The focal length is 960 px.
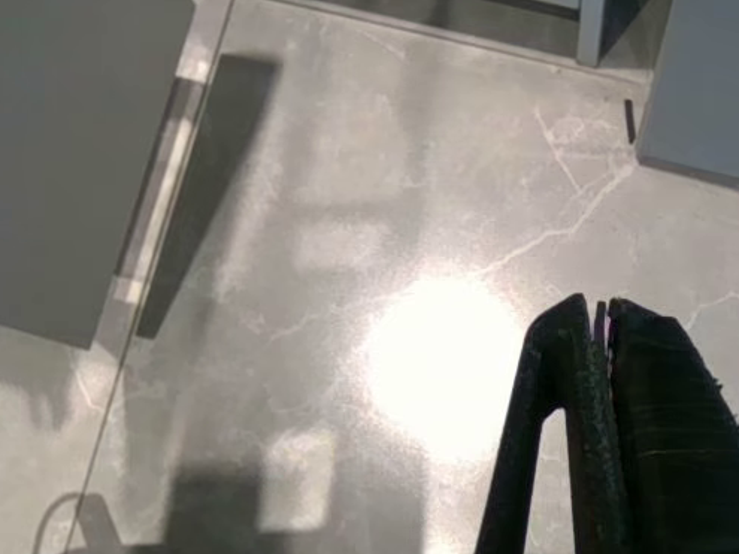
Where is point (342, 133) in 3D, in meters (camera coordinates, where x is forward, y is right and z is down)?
(0.880, -0.022, -0.125)

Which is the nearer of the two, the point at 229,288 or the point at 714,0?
the point at 714,0

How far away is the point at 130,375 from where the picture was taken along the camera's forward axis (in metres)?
0.873

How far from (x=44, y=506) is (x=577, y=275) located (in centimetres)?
50.0

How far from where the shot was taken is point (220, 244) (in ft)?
2.891

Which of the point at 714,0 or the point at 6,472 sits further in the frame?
the point at 6,472

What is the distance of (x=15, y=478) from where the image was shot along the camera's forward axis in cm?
87.3

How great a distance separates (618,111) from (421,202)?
19.1 centimetres

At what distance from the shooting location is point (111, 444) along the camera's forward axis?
2.835 ft

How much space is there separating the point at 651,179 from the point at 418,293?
0.738 ft

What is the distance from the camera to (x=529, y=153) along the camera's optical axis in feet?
2.771

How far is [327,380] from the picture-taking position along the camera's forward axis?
0.839 metres

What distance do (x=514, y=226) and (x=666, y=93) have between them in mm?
198

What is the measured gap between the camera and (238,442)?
2.767 feet

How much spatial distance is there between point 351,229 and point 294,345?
113 millimetres

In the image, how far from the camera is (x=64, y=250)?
2.384ft

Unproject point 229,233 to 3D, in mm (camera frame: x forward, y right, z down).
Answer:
(882, -121, -36)

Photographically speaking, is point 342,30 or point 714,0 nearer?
point 714,0

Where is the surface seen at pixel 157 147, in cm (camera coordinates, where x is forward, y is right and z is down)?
(90.7, -18.5, -11.3)

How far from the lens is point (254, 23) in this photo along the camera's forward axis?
0.917 metres

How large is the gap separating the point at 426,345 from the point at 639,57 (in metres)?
0.312
